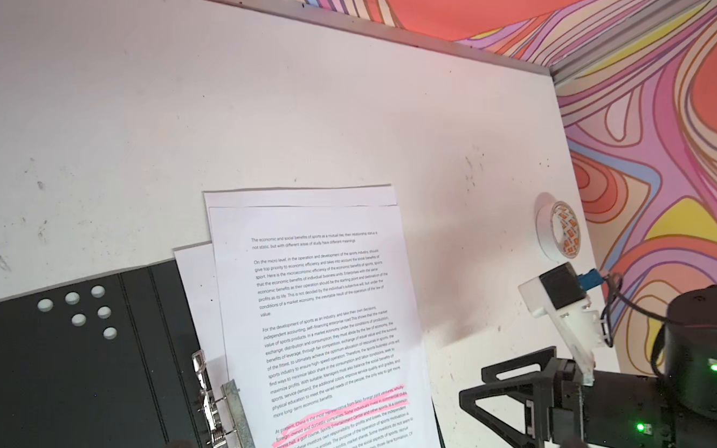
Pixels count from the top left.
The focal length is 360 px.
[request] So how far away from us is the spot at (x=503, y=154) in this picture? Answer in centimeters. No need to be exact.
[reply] 58 cm
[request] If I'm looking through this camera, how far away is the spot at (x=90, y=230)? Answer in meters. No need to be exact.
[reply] 0.28 m
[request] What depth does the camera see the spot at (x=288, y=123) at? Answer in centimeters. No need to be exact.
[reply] 39 cm
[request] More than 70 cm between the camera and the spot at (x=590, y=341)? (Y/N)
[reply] N
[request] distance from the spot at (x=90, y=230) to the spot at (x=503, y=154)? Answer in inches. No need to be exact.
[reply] 21 in
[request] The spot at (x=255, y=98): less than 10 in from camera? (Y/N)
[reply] N
